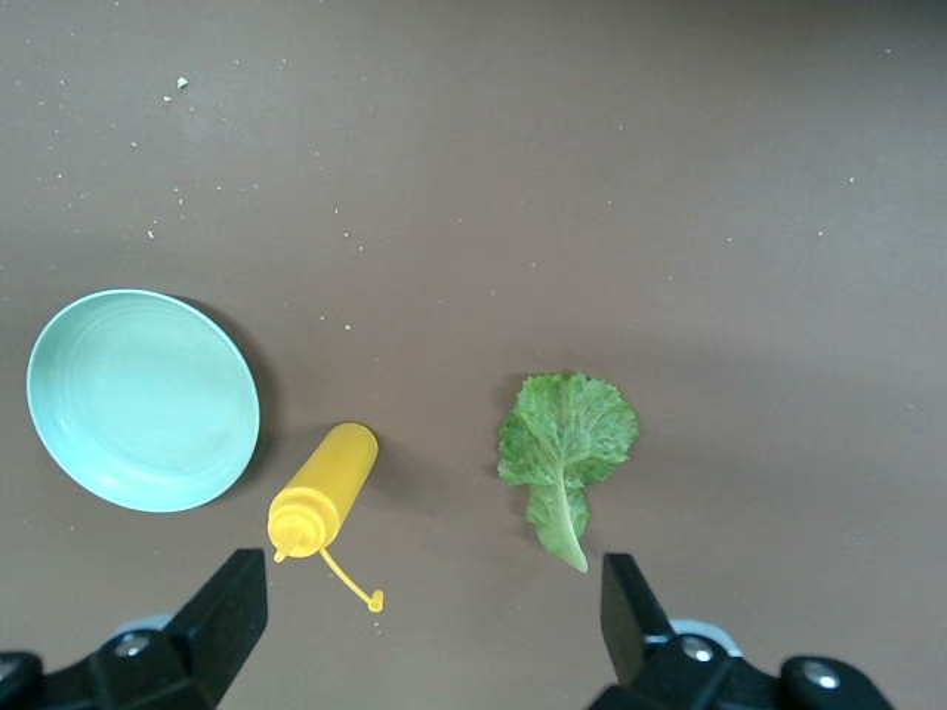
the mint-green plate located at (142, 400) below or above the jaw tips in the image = above
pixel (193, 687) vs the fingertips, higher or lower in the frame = lower
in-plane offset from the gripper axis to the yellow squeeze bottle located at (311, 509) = 0.090 m to the left, 0.055 m down
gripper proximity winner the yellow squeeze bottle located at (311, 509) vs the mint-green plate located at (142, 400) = yellow squeeze bottle
